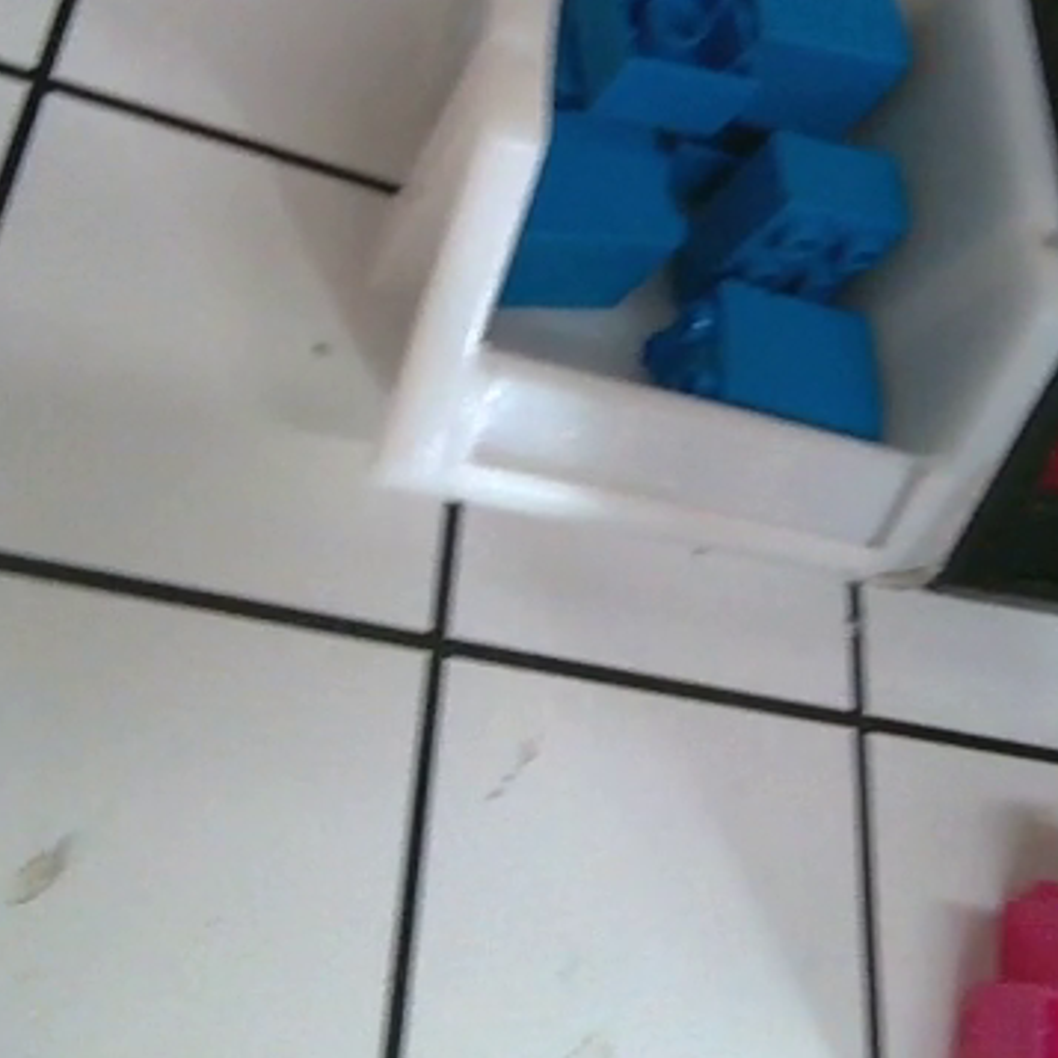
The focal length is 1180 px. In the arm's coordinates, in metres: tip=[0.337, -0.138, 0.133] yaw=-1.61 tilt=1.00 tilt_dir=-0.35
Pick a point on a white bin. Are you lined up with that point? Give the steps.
White bin: at (446, 383)
Going straight down, the gripper lands at: (222, 899)
Gap right in the picture: about 0.019 m
Gap up in the picture: about 0.079 m
Picture right, in the arm's axes = (cos(yaw), sin(yaw)) = (cos(-1.61), sin(-1.61)) = (-0.039, -0.999)
Picture up, in the arm's axes = (-sin(yaw), cos(yaw)) = (0.999, -0.039)
Move = gap right * picture right + gap up * picture up = 0.019 * (-0.039, -0.999) + 0.079 * (0.999, -0.039) = (0.078, -0.022) m
Goal = tip + move = (0.337, -0.138) + (0.078, -0.022) = (0.415, -0.160) m
Distance to move = sqrt(0.078^2 + (-0.022)^2) = 0.081 m
Lined up (within 0.02 m)? 0.081 >= 0.02, so no
